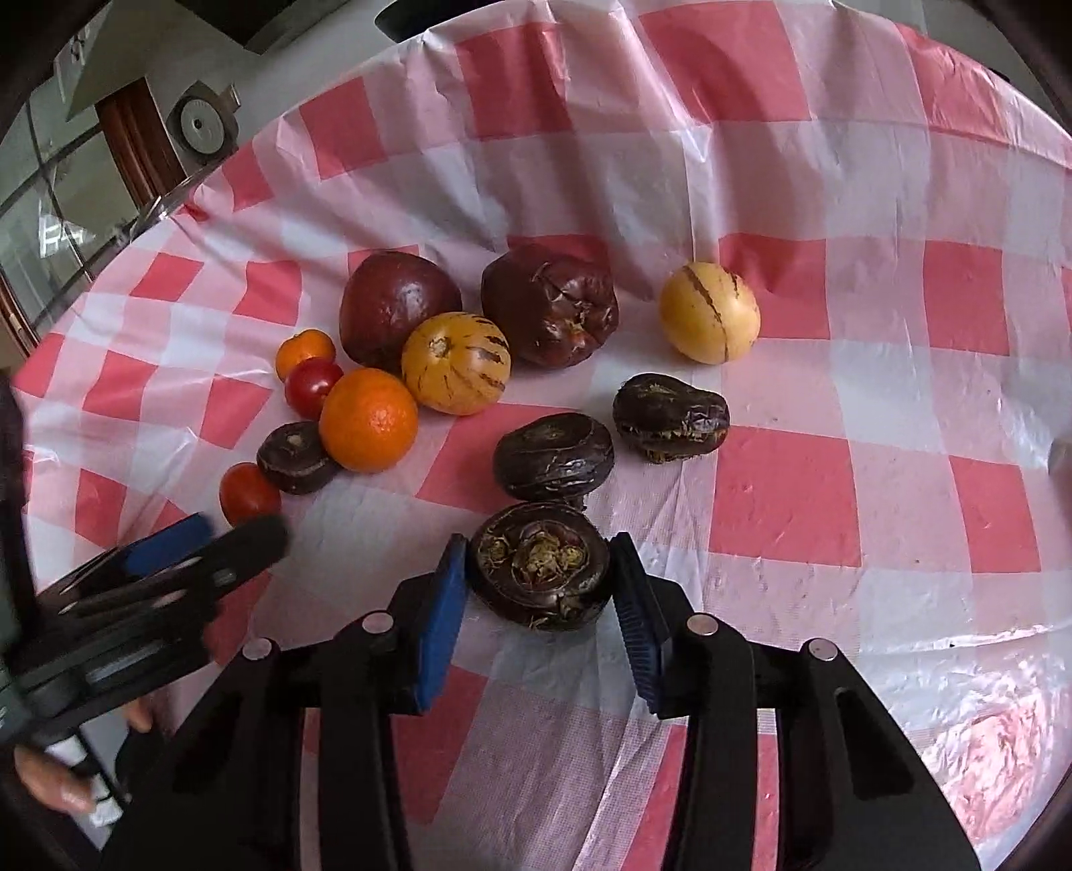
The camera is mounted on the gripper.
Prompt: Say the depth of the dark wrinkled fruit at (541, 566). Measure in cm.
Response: About 10.5 cm

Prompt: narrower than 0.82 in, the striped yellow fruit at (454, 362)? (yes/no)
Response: No

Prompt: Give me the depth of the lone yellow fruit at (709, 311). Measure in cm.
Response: About 14.5 cm

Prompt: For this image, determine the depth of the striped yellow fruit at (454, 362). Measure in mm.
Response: About 156 mm

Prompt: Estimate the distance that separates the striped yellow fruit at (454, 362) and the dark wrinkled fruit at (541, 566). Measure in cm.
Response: About 8.9 cm

